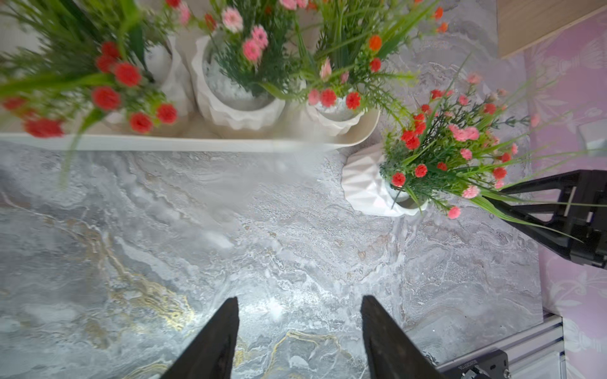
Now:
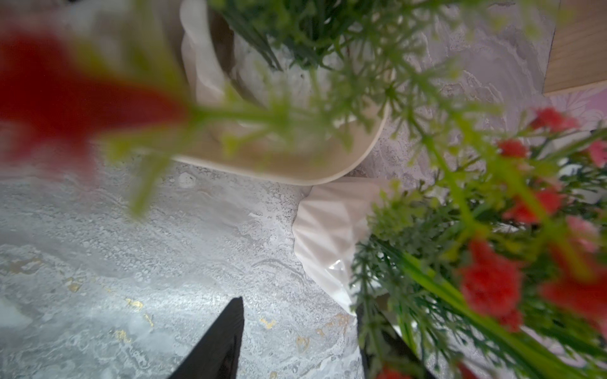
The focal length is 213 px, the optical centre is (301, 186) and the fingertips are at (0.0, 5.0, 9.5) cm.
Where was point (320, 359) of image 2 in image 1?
[375, 265]
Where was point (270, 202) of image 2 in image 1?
[326, 171]
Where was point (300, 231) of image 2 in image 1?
[347, 182]
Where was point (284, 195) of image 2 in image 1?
[333, 166]
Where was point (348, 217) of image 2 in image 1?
[373, 161]
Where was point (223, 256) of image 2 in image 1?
[308, 205]
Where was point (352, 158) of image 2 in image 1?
[366, 132]
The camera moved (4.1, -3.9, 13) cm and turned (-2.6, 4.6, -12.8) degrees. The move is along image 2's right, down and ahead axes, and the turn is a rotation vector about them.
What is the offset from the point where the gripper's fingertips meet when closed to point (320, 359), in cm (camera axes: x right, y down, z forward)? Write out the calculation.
Match in image 1: (375, 265)
Lens distortion: small
Without the rotation = (375, 265) rotated by (2.6, -4.6, 12.8) degrees = (338, 265)
Parallax in y = 265 − 359 = -94 px
Pixels from centre = 265 − 186 = 79 px
Depth = (focal length × move down − pixels from centre × move ahead) / parallax = (213 × (-3.9) − 79 × 13) / (-94) = (-830.7 − 1027) / (-94) = -1857.7 / (-94) = 19.8 cm
Right of the camera ≈ 1.8 cm
Down from the camera ≈ 15.1 cm
Offset = (right, down, depth) − fingertips = (1.8, 15.1, 19.8) − (0.0, 5.0, 9.5) = (1.8, 10.1, 10.3) cm
If I closed now, would that point be between the fingertips? no
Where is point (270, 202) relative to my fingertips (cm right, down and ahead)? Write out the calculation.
Match in image 1: (326, 171)
Lens distortion: small
Without the rotation = (326, 171) rotated by (2.6, -4.6, 12.8) degrees = (313, 165)
Parallax in x = 313 − 270 = 43 px
Pixels from centre = 313 − 301 = 12 px
Depth = (focal length × move right − pixels from centre × move ahead) / parallax = (213 × 4.1 − 12 × 13) / 43 = (873.3 − 156) / 43 = 717.3 / 43 = 16.7 cm
Right of the camera = (x − centre x) × depth / focal length = (270 − 301) × 16.7 / 213 = -2.4 cm
Down from the camera = (y − centre y) × depth / focal length = (202 − 186) × 16.7 / 213 = 1.3 cm
Offset = (right, down, depth) − fingertips = (-2.4, 1.3, 16.7) − (0.0, 5.0, 9.5) = (-2.4, -3.7, 7.2) cm
If I closed now, would that point be between the fingertips? no
